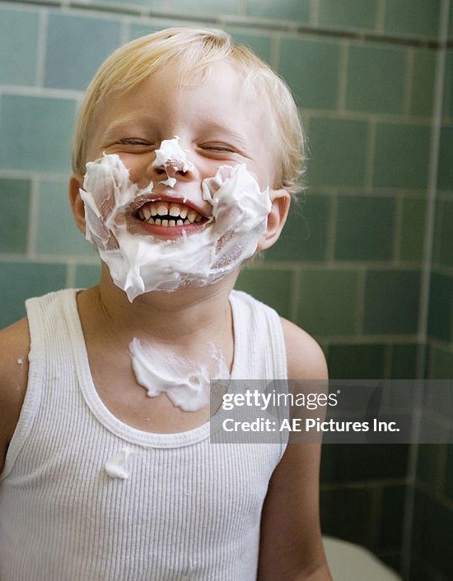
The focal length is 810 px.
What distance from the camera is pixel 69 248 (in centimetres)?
132

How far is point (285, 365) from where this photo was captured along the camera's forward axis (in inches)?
34.9

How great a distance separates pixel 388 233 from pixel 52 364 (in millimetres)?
864

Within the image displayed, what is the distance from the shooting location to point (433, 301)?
1.52 metres

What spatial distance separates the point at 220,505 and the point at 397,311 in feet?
2.66

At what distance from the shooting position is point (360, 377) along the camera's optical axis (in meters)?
1.50

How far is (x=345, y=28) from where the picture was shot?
4.64 ft

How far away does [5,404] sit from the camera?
30.6 inches

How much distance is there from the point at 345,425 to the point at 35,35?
2.59 feet

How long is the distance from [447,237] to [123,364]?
0.85 meters

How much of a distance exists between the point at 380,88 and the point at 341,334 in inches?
17.7

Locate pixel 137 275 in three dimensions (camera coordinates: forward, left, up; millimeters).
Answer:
(731, 80, 14)

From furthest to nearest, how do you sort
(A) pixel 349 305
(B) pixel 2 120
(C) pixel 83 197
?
1. (A) pixel 349 305
2. (B) pixel 2 120
3. (C) pixel 83 197

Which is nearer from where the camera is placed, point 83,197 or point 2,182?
point 83,197

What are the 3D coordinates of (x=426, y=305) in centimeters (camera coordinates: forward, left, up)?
(154, -38, -3)

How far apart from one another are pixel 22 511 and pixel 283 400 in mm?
292

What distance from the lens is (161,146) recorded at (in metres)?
0.75

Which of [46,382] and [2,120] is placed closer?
[46,382]

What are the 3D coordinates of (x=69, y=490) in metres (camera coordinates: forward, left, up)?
(0.78, 0.15, -0.19)

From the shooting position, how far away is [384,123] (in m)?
1.46

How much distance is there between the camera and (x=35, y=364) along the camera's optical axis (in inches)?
31.1

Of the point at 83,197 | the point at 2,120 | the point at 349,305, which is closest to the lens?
the point at 83,197

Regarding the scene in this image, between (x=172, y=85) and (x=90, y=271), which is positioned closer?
(x=172, y=85)
